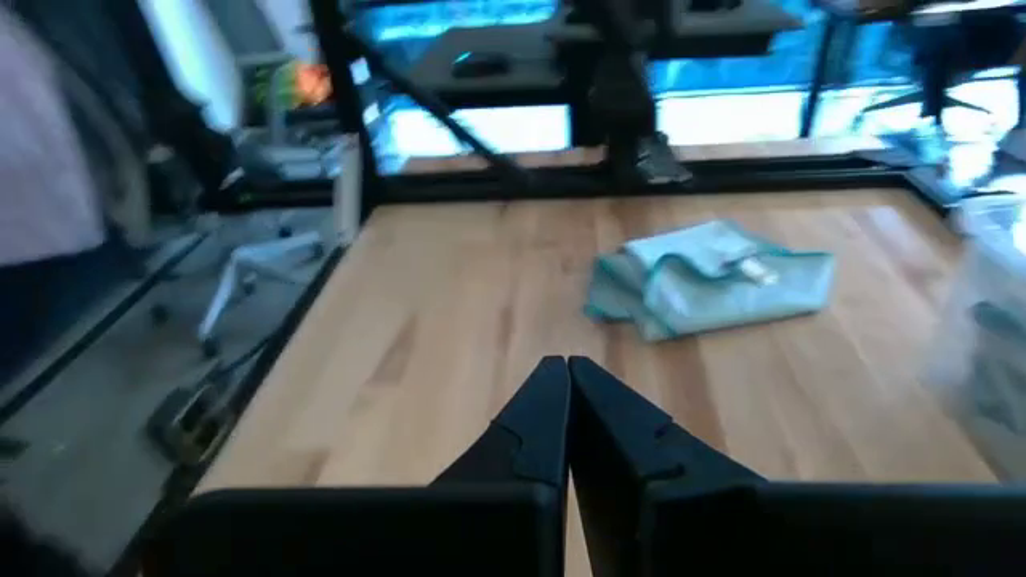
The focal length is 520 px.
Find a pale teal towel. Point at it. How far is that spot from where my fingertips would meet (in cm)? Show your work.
Where the fingertips would meet: at (574, 378), depth ≈ 10.9 cm
Pale teal towel: at (696, 279), depth ≈ 52.3 cm
Forward = object depth - fingertip depth = 52.3 - 10.9 = 41.4 cm
Right of the fingertips ≈ 16.3 cm
Down from the fingertips ≈ -2.9 cm
Total distance = √(forward² + right² + down²) = √(41.4² + 16.3² + (-2.9)²) = 44.6 cm
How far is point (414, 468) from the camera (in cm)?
39.8
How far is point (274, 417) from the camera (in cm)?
44.9
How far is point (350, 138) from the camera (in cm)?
70.7
